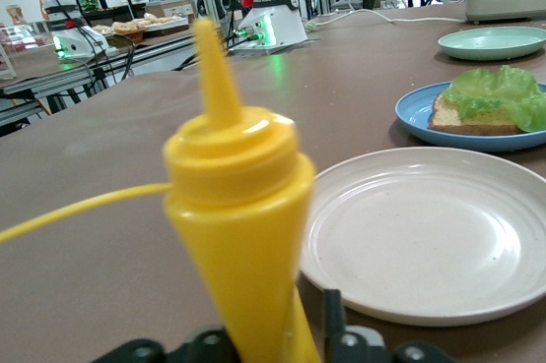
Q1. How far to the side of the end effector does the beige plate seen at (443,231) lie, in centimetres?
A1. 10.4 cm right.

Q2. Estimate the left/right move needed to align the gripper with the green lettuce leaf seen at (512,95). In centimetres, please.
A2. 22.7 cm right.

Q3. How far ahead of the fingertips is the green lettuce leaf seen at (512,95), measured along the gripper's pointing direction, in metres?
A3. 0.263 m.

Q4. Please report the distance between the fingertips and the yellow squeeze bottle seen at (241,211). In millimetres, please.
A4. 98 mm.

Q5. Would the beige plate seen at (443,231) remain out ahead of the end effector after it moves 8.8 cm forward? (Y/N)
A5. Y.

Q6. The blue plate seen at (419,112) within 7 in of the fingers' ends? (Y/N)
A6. N.

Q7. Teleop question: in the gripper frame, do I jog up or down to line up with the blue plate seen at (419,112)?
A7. Up.

